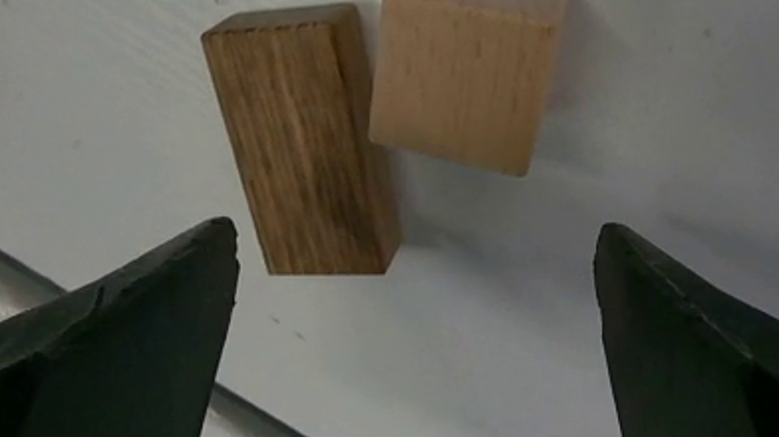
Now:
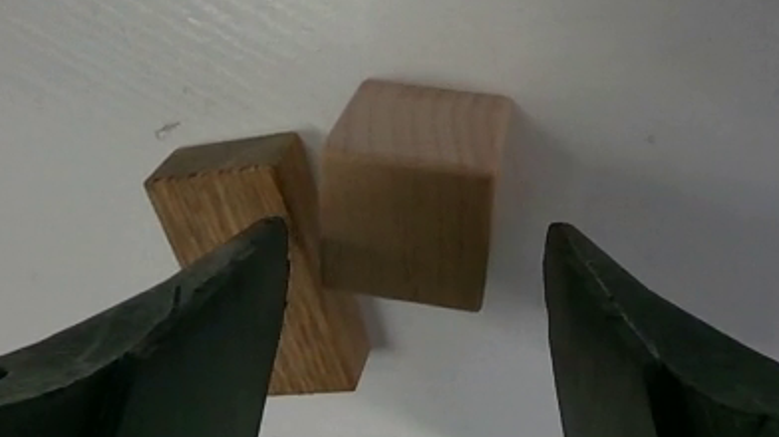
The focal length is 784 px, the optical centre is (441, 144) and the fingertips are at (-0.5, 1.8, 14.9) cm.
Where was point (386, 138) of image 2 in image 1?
out of view
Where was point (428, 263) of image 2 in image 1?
[479, 119]
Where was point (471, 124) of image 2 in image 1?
out of view
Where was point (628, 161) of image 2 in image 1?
[686, 52]
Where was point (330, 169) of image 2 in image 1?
[392, 14]
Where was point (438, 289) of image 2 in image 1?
[486, 148]
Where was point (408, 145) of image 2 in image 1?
out of view
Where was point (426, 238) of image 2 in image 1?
[480, 93]
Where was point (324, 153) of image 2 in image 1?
[384, 7]
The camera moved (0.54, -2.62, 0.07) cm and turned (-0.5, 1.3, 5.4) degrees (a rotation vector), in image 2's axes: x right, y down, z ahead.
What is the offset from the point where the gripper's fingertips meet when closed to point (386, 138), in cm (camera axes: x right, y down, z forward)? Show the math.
Match in image 1: out of view, so can't triangulate
Depth ≈ 13.2 cm
Right of the camera = (x - centre x) × depth / focal length = (386 - 441) × 13.2 / 784 = -0.9 cm
Down from the camera = (y - centre y) × depth / focal length = (138 - 144) × 13.2 / 784 = -0.1 cm
From the fingertips = (right, down, depth) - fingertips = (-0.9, -0.1, 13.2) - (-0.5, 1.8, 14.9) = (-0.4, -1.9, -1.7) cm
Between the fingers? no
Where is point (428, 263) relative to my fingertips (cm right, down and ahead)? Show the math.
Match in image 1: (479, 119)
Lens distortion: small
Corrected for the turn = (479, 119) rotated by (0.5, -1.3, -5.4) degrees = (458, 110)
Shift in y = 110 - 263 = -153 px
Pixels from centre = 110 - 144 = -34 px
Depth = (focal length × move down - pixels from centre × move ahead) / shift = (784 × (-2.62) - (-34) × 0.07) / (-153) = (-2054.08 - (-2.38)) / (-153) = -2051.7 / (-153) = 13.4 cm
Right of the camera = (x - centre x) × depth / focal length = (428 - 441) × 13.4 / 784 = -0.2 cm
Down from the camera = (y - centre y) × depth / focal length = (263 - 144) × 13.4 / 784 = 2.0 cm
From the fingertips = (right, down, depth) - fingertips = (-0.2, 2.0, 13.4) - (-0.5, 1.8, 14.9) = (0.3, 0.2, -1.5) cm
Between the fingers? maybe
